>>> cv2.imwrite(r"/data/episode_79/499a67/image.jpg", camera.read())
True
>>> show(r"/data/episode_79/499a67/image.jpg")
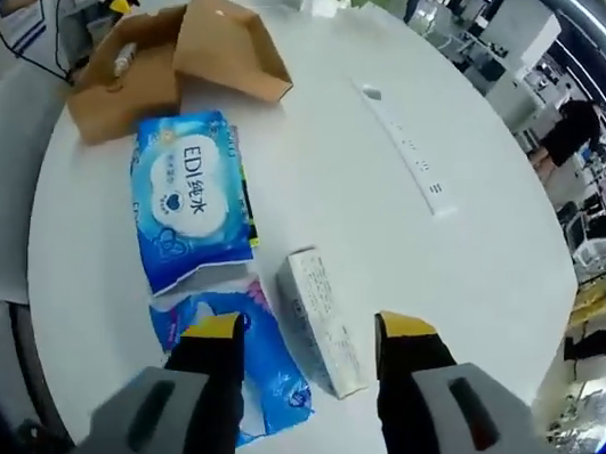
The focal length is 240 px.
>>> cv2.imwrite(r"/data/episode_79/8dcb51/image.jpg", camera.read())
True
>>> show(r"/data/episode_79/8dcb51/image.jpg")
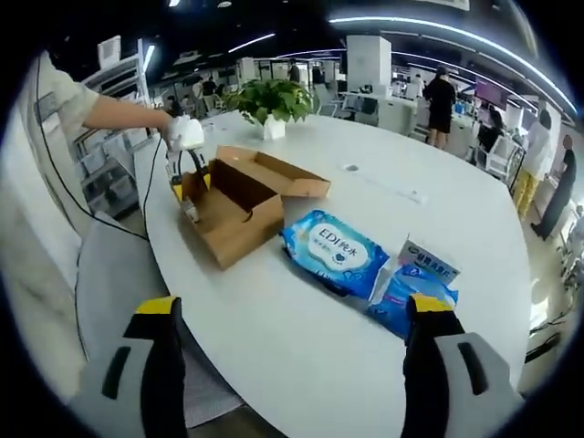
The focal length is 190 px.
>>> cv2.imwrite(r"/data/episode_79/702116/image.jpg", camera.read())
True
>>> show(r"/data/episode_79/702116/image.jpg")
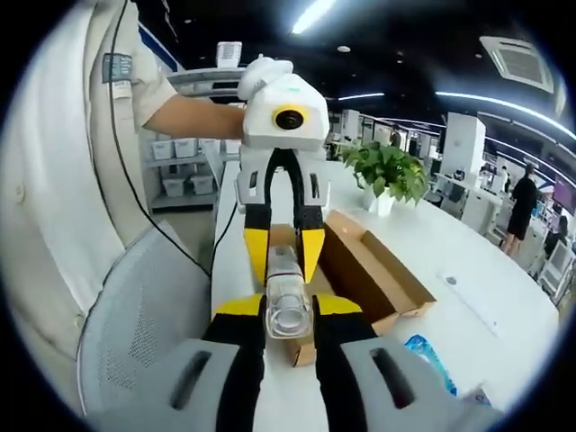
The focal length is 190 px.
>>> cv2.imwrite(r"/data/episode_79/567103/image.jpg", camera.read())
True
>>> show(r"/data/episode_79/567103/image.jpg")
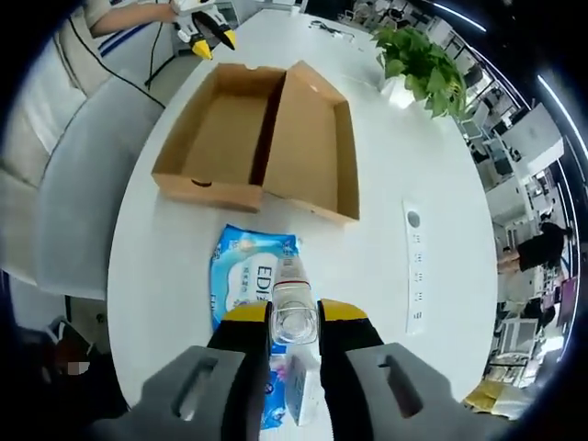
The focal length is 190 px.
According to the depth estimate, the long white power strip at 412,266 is 336 millimetres from the camera.
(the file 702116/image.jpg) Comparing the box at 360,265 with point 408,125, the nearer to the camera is the box at 360,265.
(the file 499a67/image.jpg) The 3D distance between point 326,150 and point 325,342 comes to 235 millimetres.
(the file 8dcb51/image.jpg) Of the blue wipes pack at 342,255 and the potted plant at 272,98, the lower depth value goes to the blue wipes pack.
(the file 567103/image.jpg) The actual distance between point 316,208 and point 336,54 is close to 757 millimetres.
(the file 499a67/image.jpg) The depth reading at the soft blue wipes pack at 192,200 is 203 millimetres.
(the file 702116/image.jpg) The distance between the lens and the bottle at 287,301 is 104 millimetres.
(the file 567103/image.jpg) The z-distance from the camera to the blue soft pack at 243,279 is 235 millimetres.
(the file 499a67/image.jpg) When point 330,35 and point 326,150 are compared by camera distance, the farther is point 330,35.
